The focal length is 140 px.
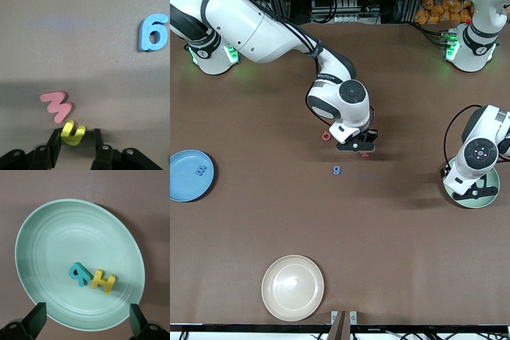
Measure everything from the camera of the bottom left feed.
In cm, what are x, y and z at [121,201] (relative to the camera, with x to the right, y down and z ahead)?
(4.7, -6.8, 17.7)

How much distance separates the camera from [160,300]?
0.635 ft

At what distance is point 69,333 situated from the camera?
0.283 m

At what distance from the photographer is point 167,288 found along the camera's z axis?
0.609 feet

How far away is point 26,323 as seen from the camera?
4.65 inches

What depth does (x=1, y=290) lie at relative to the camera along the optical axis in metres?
0.319

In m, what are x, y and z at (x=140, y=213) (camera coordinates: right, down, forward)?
(0.069, -0.052, 0.173)

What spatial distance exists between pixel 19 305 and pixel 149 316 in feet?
0.859

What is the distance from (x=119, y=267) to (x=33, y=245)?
142mm

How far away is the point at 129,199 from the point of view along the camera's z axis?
0.173m

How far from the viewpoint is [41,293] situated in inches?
10.11

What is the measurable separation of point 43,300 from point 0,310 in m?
0.157

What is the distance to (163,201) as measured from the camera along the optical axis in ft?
0.524

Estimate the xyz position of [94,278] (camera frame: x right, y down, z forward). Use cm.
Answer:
(1.5, 3.5, 20.8)

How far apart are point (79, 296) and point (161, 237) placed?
157 millimetres

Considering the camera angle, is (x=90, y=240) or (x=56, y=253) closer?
(x=90, y=240)

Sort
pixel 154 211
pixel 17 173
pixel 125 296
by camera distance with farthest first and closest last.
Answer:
pixel 17 173, pixel 125 296, pixel 154 211

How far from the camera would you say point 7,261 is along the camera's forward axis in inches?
11.24

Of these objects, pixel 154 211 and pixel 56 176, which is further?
pixel 56 176

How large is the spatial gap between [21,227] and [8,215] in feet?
0.204

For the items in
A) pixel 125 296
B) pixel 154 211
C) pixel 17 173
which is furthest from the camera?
pixel 17 173

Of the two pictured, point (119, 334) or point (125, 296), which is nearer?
point (125, 296)

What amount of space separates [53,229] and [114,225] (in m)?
0.095
